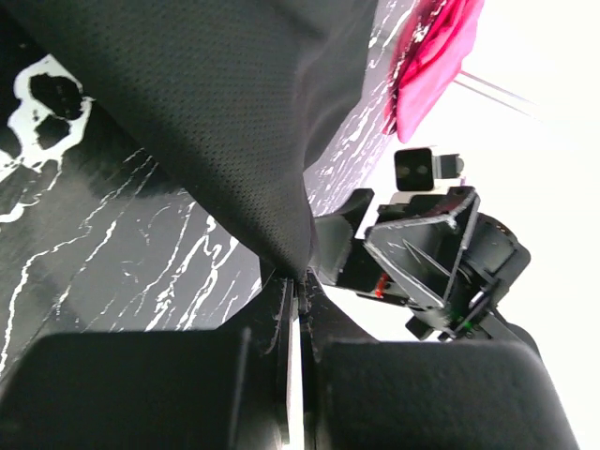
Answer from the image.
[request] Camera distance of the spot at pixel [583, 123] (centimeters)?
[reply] 68.2 cm.
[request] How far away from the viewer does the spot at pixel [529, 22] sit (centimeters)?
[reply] 57.3 cm.
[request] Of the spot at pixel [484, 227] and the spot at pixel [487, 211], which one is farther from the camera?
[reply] The spot at pixel [487, 211].
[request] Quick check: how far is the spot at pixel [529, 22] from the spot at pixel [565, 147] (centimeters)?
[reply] 25.3 cm.
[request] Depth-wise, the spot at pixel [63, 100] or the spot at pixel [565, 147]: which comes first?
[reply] The spot at pixel [63, 100].
